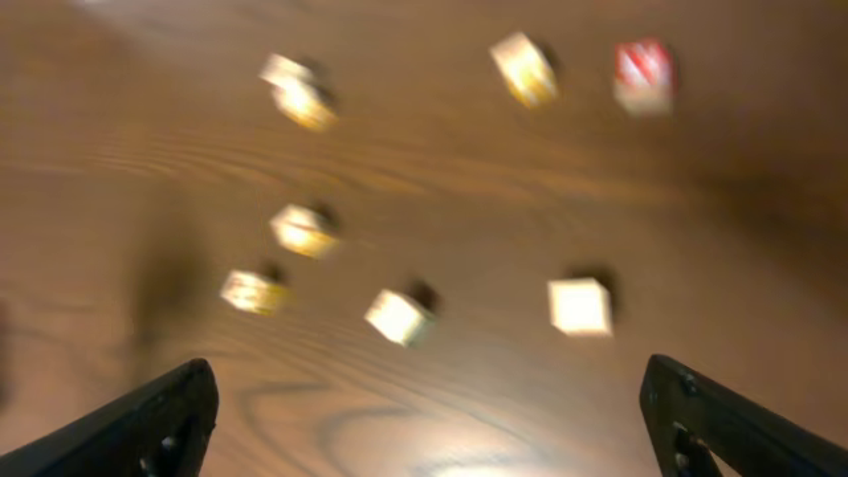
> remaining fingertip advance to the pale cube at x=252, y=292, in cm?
around 27 cm
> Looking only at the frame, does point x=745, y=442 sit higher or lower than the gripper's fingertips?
lower
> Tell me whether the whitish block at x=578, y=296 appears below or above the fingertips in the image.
above
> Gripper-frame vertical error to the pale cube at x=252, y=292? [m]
down: 0.14 m
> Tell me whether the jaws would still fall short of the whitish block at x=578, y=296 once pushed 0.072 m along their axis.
yes
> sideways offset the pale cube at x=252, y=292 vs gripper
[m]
left: 0.16 m
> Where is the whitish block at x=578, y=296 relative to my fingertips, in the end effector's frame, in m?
right: 0.10 m, then down: 0.08 m, then forward: 0.17 m
